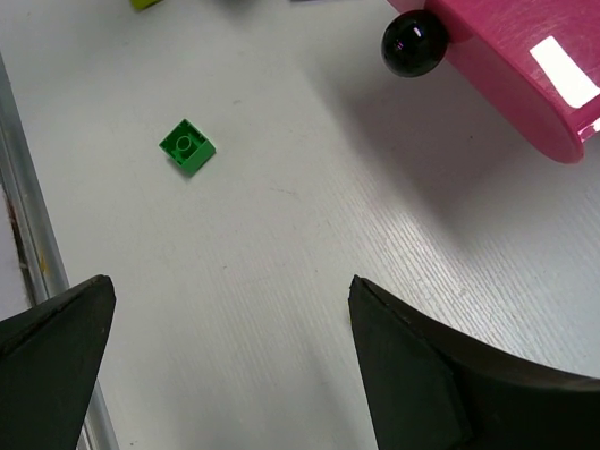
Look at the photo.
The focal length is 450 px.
Question: To pick up the green lego located at x=187, y=146, how wide is it across? Reply in plain English.
Answer: Best guess: 0.037 m.

Question: For this photo, is the green lego located at x=187, y=146 or the knob located at x=414, y=43 closer to the camera? Reply in plain English.
Answer: The knob is closer to the camera.

